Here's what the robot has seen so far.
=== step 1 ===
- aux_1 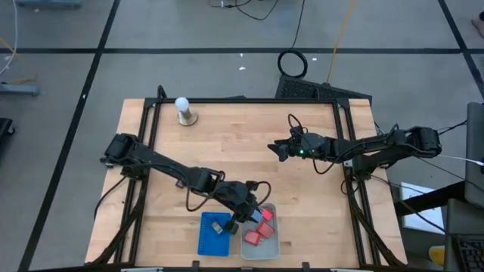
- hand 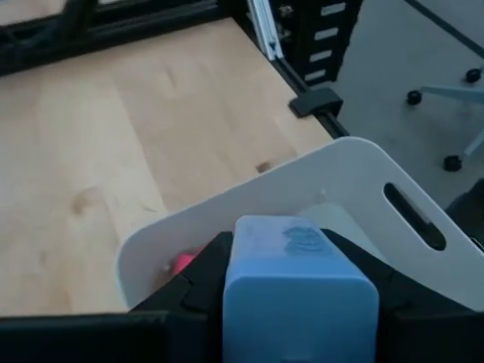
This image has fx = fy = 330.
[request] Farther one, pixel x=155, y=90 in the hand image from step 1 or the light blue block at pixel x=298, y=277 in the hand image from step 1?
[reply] pixel x=155, y=90 in the hand image from step 1
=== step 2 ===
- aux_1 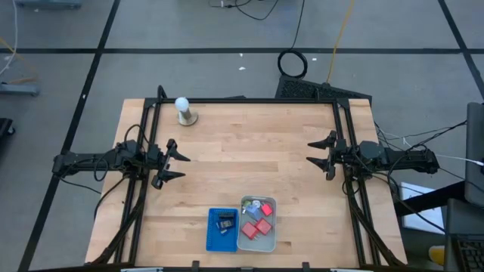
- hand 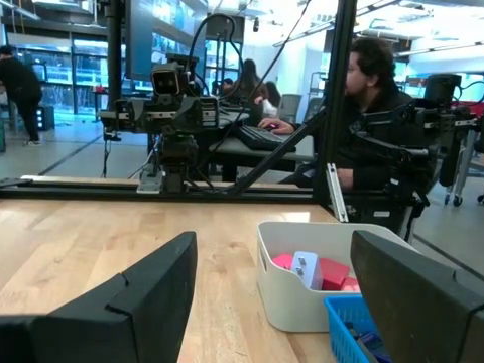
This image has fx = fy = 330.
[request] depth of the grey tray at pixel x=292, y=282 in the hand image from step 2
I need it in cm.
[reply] approx. 34.4 centimetres
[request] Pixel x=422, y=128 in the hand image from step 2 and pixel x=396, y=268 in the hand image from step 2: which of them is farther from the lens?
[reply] pixel x=422, y=128 in the hand image from step 2
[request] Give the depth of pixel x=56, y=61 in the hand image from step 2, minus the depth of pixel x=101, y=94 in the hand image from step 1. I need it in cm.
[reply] 410.9 centimetres
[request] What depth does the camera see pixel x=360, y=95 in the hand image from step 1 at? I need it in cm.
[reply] approx. 154.8 centimetres
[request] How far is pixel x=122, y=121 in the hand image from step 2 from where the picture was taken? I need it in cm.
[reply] approx. 58.5 centimetres
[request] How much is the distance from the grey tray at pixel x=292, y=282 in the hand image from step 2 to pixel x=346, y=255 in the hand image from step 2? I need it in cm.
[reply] approx. 19.0 centimetres
